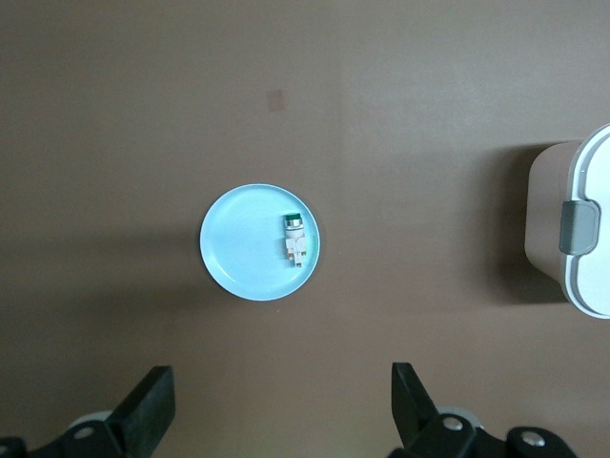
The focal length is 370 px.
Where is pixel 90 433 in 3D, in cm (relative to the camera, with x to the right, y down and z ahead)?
(-6.1, 5.6, 10.2)

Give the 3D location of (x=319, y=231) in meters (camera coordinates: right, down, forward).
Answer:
(0.018, -0.003, 0.579)

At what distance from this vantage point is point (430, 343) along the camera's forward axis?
24.15 inches

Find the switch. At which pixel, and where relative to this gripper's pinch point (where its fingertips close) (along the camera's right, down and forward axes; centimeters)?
(294,239), offset (-1.0, -5.2, 38.4)

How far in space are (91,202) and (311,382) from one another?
460mm

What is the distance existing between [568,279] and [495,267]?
146 mm

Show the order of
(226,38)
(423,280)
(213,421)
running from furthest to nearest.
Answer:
(213,421)
(423,280)
(226,38)

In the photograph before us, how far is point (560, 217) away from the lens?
43.8cm

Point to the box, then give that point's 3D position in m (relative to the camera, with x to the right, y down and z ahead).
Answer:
(586, 229), at (0.322, -0.004, 0.423)

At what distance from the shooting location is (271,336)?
61.2 centimetres

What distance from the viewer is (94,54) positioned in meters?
0.531

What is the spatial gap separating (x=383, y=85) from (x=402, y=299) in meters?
0.331

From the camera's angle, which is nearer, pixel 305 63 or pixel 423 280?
pixel 305 63

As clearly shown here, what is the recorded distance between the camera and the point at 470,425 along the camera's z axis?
0.342 feet

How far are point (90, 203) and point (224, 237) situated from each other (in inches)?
8.50

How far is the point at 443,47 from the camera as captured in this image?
528mm

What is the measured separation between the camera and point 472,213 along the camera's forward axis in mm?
572

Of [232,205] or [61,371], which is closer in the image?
[232,205]

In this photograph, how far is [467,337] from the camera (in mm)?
611
